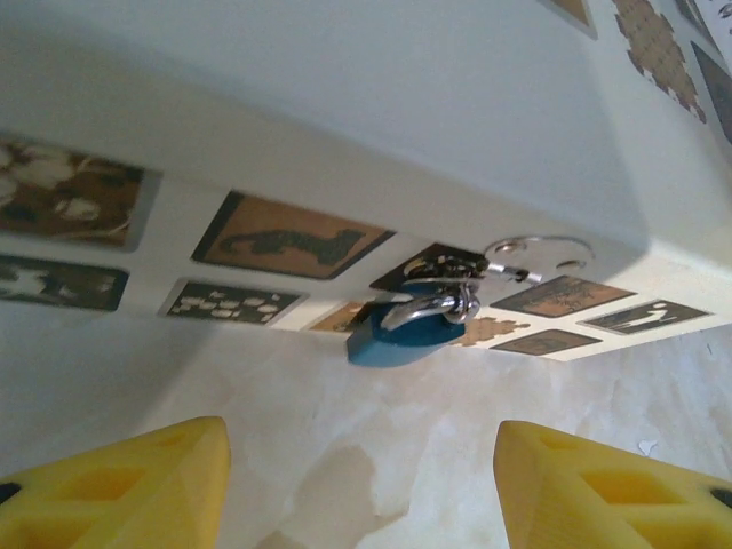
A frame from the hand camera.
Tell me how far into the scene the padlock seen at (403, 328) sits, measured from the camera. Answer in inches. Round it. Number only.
5
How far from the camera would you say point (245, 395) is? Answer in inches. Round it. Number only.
5
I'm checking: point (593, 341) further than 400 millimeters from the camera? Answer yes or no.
no
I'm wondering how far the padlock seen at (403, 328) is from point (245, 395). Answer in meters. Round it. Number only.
0.04
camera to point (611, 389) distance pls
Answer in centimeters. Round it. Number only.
20
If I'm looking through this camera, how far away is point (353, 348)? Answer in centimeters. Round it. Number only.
13
